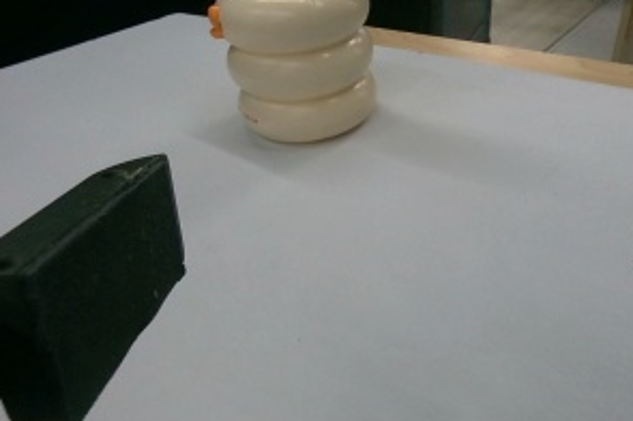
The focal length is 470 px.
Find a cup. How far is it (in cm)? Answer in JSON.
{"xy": [290, 26], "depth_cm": 27.8}
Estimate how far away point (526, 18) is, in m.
2.76
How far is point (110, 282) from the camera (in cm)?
6.9
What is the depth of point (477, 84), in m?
0.39
